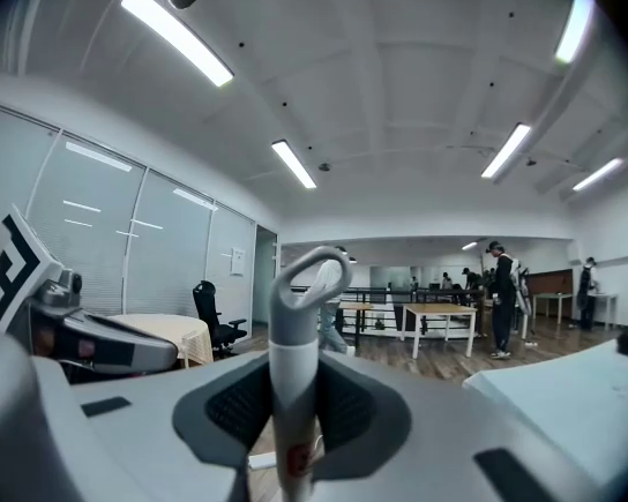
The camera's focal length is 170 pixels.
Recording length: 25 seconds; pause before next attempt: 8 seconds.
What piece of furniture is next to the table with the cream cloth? A black office chair is next to the cloth-covered table.
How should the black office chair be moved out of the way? Hold it by its back or armrests and push it slowly, keeping clear of the nearby table and glass wall.
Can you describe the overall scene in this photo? This is a wide-angle view of a bright indoor workspace with a white ceiling, strip lights and a wooden floor. Several people are standing among tables in the background, and glass partitions run along the left side. In the foreground, dark gripper jaws surround a light grey object with a loop at its top.
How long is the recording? 25 seconds
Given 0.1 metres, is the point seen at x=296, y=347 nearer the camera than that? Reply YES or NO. YES.
